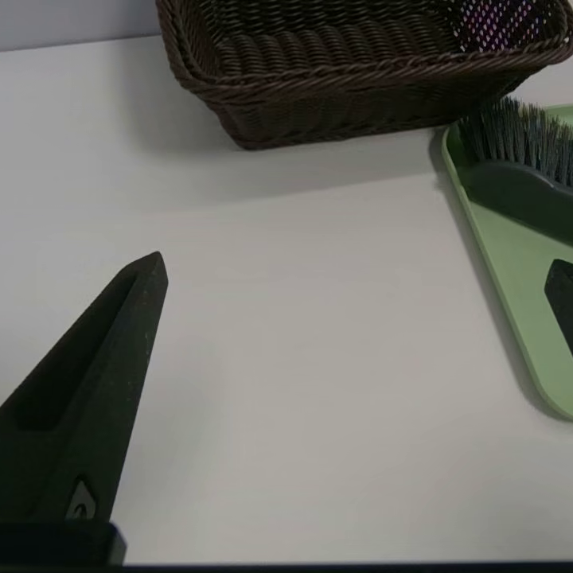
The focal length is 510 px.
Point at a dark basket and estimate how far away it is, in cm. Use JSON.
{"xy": [309, 70], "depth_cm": 33.5}
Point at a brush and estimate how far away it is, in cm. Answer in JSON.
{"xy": [551, 176], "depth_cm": 37.4}
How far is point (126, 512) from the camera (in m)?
0.304
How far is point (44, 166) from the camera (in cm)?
41.7
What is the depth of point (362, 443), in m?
0.328
